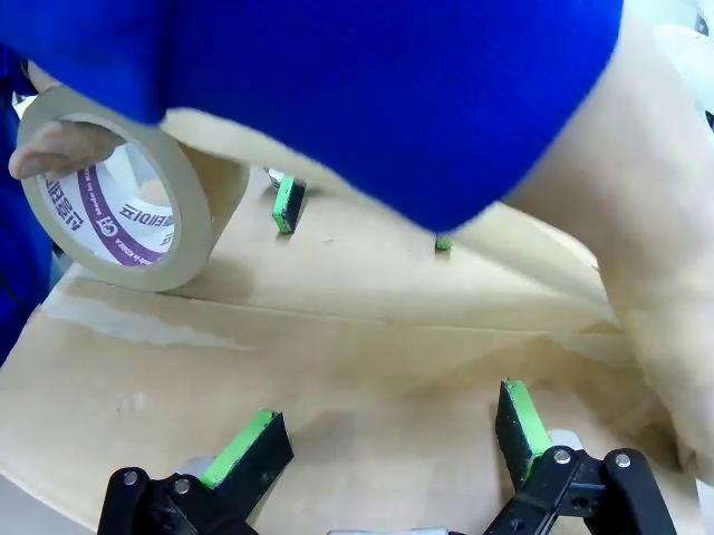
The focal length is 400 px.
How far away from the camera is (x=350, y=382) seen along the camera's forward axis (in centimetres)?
16.4

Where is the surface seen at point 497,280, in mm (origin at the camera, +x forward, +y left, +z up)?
(207, -75, -4)

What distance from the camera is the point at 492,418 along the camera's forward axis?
15.0 cm

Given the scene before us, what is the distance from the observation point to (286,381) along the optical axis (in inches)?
6.47

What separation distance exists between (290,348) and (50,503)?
0.136m

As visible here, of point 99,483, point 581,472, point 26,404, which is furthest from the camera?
point 26,404

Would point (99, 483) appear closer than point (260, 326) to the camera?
Yes

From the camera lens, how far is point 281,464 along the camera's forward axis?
135mm

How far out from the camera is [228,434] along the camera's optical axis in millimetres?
146

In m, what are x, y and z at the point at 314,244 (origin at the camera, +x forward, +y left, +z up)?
(0.230, 0.024, 0.017)

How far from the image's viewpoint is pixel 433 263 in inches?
8.57

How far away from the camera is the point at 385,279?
0.687 feet

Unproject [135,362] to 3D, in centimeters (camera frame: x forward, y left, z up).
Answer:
(17.0, 10.5, -4.3)

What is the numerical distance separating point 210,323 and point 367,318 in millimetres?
76

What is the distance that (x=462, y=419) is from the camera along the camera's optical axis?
0.495 ft

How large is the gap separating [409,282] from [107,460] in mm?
168

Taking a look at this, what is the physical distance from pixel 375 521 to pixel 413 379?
62mm

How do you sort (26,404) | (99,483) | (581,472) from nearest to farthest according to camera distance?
(581,472)
(99,483)
(26,404)

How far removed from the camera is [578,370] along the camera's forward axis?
0.536ft

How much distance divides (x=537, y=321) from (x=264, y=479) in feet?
0.472

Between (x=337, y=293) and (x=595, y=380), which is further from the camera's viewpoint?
(x=337, y=293)

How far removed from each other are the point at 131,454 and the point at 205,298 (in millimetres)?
90

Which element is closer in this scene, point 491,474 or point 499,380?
point 491,474
